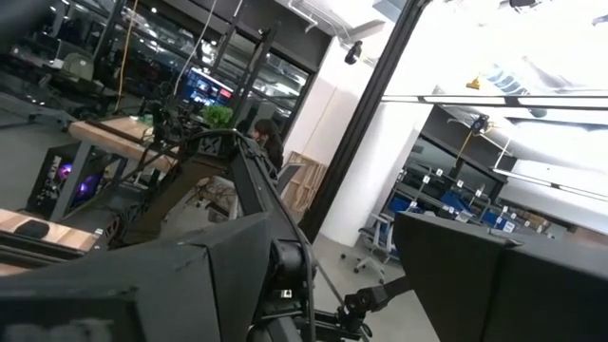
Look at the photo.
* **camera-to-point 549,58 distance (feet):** 10
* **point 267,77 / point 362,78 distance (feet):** 5
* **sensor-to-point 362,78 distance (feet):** 16
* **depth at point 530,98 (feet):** 8
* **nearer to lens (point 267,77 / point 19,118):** point 19,118
